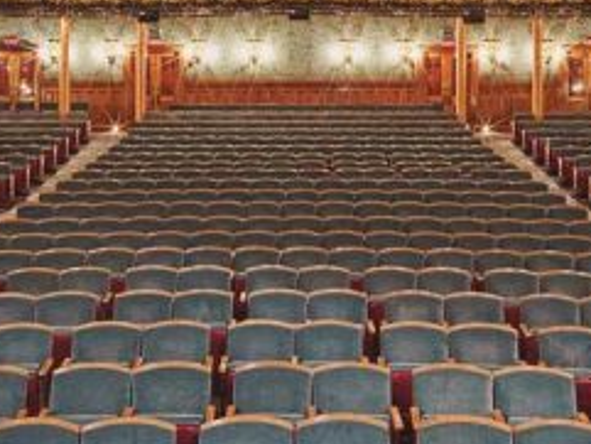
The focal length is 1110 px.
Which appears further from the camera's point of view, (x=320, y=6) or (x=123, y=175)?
(x=320, y=6)

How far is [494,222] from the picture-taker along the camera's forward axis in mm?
10380

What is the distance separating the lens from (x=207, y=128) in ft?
60.1

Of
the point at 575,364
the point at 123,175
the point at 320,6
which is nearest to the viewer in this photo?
the point at 575,364

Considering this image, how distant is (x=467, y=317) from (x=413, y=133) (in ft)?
34.1

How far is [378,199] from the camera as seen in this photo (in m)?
11.8

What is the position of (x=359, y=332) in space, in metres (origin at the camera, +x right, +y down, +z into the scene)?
(0.38, 0.65, 6.59)

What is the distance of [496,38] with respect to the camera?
23.8 m

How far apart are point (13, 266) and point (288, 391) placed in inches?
150

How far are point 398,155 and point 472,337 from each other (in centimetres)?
862

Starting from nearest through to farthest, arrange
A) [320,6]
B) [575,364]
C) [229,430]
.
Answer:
[229,430], [575,364], [320,6]

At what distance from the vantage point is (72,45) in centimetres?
2381

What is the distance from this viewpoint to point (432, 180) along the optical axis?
1298cm

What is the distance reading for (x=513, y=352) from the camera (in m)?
6.56

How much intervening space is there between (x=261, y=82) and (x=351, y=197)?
1288cm

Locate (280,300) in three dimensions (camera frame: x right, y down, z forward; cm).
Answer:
(-9, 53, 754)

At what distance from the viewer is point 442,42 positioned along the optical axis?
24230 mm

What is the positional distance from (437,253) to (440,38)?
15.8 metres

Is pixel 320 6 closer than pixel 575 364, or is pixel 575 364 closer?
pixel 575 364

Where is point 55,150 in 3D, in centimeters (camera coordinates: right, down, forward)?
(-351, -105, 1632)

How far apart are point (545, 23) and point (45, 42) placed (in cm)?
1070

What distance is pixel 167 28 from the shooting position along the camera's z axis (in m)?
24.0
